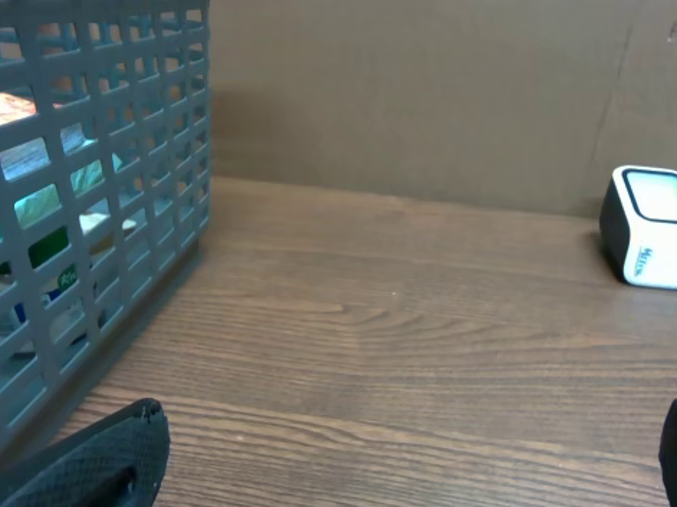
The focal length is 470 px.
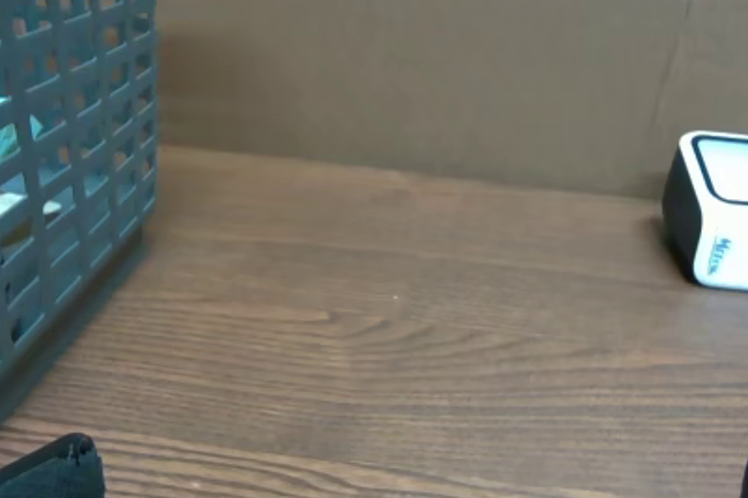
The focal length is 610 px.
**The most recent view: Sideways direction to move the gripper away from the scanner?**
Left

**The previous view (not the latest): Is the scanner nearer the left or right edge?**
Right

